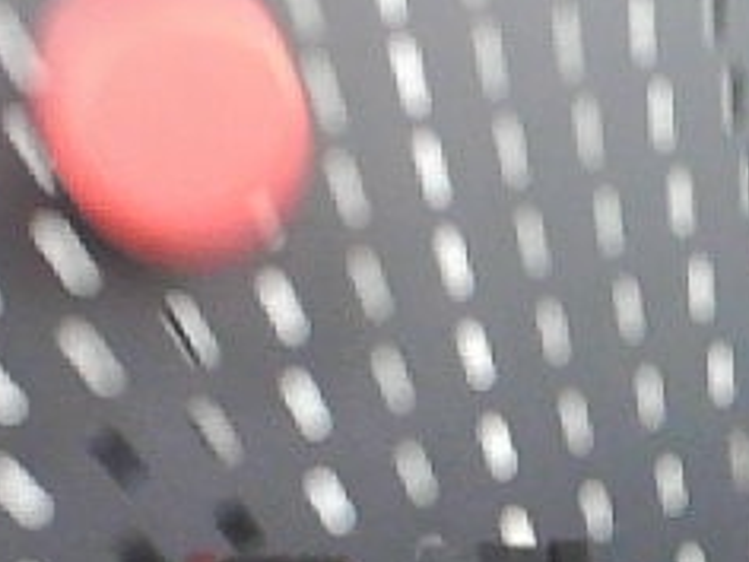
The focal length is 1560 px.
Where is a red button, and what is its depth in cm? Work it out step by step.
Location: (172, 112)
Edges: (51, 156), (295, 67)
Span in pixels = sqrt((295 - 51)^2 + (156 - 67)^2) = 260 px
True span: about 3.7 cm
Distance from the camera = focal length * true span / span in pixels = 1560 * 3.7 / 260 = 22.2 cm
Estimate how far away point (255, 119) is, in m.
0.21
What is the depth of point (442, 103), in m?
0.28
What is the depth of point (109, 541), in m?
0.25
